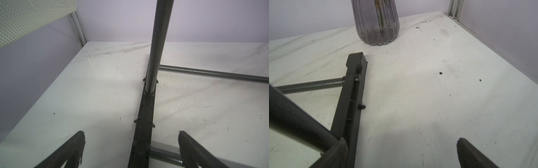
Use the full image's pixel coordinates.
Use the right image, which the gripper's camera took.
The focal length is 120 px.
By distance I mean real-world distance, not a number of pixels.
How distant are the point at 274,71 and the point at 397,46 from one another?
0.260 meters

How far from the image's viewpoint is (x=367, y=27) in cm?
24.6

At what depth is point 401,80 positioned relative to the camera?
0.652 ft

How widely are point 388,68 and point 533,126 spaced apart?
21.2cm

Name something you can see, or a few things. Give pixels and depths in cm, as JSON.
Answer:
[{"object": "purple vase", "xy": [375, 14], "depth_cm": 23.0}]

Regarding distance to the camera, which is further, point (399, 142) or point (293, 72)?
point (293, 72)

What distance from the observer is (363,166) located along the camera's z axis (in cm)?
12.4

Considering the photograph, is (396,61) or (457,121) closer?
(457,121)

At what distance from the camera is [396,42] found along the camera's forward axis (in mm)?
276

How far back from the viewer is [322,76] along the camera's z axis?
0.215 metres

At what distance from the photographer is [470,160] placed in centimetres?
8.1

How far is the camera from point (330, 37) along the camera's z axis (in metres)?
0.310

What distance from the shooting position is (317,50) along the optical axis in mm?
271

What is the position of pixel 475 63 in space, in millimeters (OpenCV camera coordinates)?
(134, -36, 218)

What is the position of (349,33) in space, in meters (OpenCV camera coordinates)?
(-0.154, -0.132, 0.318)

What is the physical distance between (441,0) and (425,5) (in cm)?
5.9

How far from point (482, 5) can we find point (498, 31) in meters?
0.084

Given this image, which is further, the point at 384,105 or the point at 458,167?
the point at 384,105
